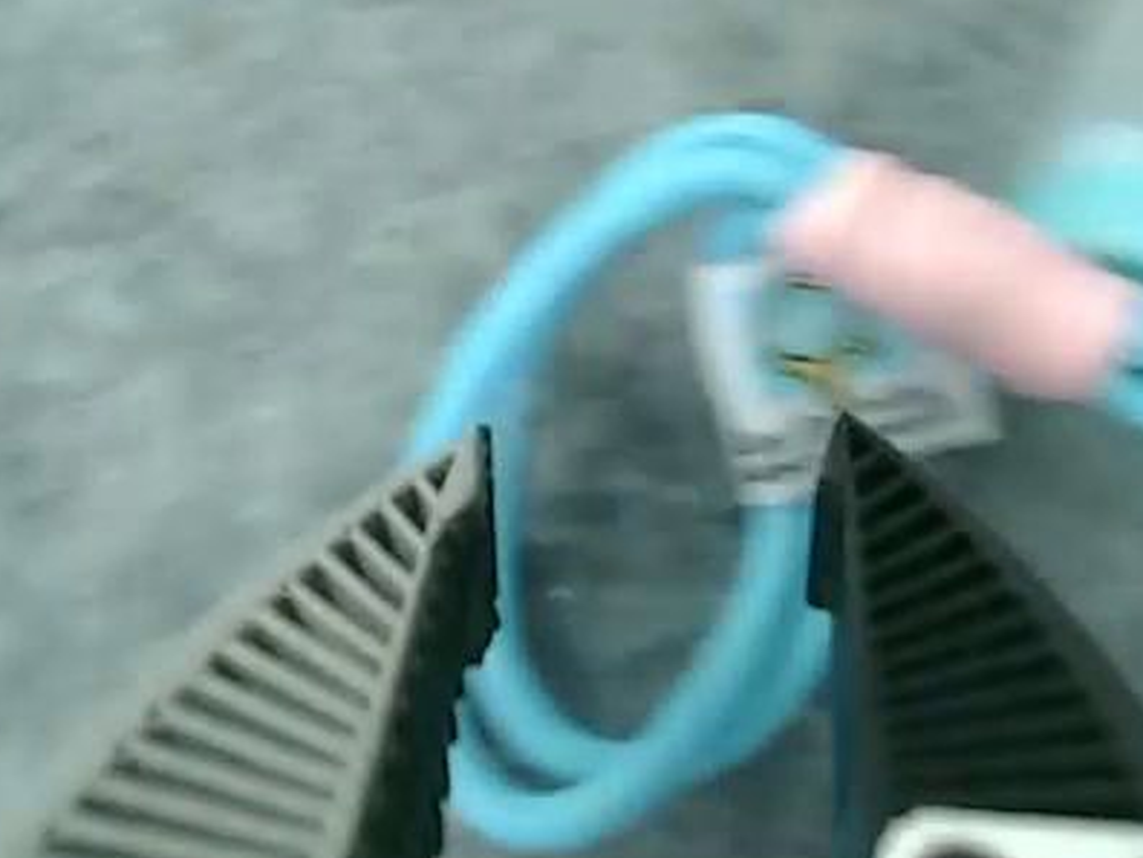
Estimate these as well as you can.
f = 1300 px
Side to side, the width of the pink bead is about 14 mm.
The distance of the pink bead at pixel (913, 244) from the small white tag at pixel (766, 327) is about 32 mm.
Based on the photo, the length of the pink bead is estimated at 30 mm.
